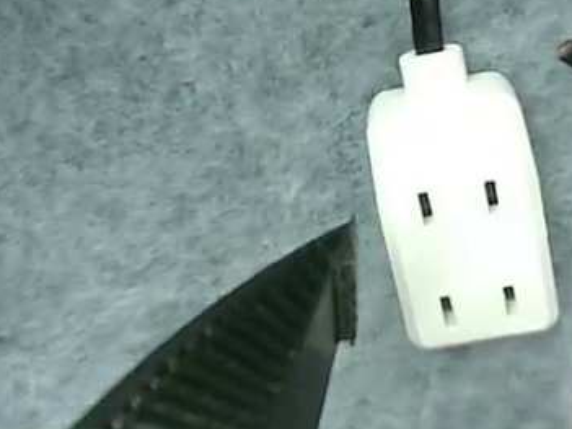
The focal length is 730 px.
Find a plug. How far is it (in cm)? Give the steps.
Pixel: (447, 136)
Opposite edges: (434, 52), (483, 340)
Apparent span = √((483 − 434)² + (340 − 52)²) = 292 px
True span ≈ 5.5 cm
Distance from the camera = focal length × true span ÷ apparent span = 730 × 5.5 ÷ 292 = 13.8 cm
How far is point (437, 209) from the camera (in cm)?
13.1
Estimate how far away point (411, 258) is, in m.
0.135
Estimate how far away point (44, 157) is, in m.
0.157
